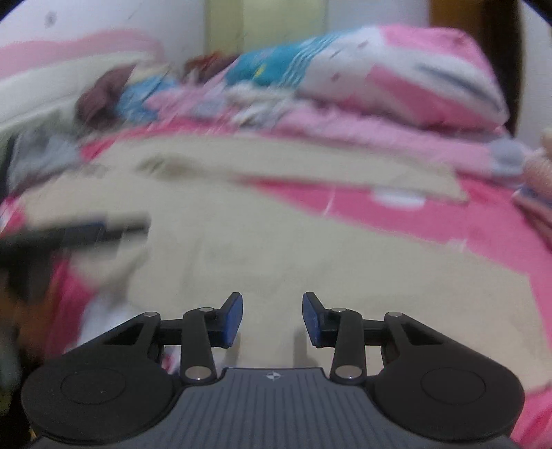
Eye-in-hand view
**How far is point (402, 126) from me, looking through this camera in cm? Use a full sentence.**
Looking through the camera, point (402, 126) is about 56.3cm away.

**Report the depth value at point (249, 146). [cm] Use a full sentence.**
The distance between the lens and point (249, 146) is 57.1cm.

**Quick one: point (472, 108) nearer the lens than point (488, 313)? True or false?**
false

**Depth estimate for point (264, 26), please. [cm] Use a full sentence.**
The photo places point (264, 26) at a depth of 156.8cm.

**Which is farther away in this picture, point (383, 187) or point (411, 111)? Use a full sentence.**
Out of point (383, 187) and point (411, 111), the one further from the camera is point (411, 111).

